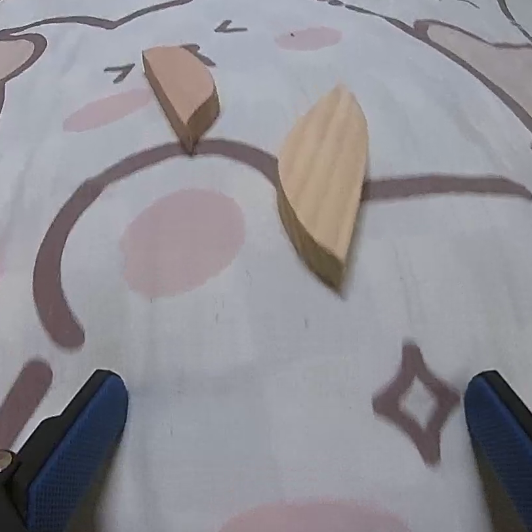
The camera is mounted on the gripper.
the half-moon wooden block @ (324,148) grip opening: 28 millimetres
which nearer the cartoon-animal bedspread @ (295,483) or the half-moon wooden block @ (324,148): the cartoon-animal bedspread
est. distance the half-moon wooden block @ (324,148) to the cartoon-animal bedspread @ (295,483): 110 millimetres
